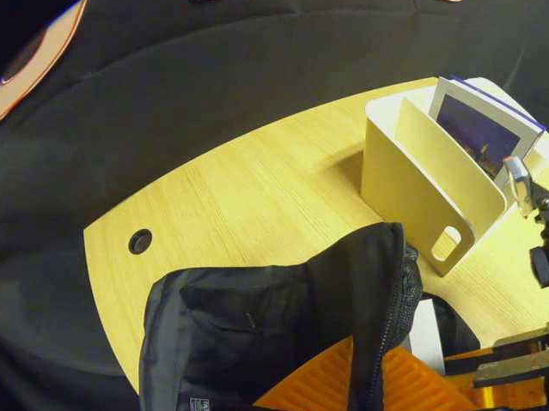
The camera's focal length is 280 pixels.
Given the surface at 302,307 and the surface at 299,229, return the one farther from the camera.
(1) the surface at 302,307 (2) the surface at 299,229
(2) the surface at 299,229
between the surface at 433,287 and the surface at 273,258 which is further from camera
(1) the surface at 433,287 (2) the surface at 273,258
(2) the surface at 273,258
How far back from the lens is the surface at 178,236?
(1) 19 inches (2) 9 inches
(1) 19 inches
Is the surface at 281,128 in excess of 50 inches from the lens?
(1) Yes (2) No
(2) No
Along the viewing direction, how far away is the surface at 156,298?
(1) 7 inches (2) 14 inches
(2) 14 inches
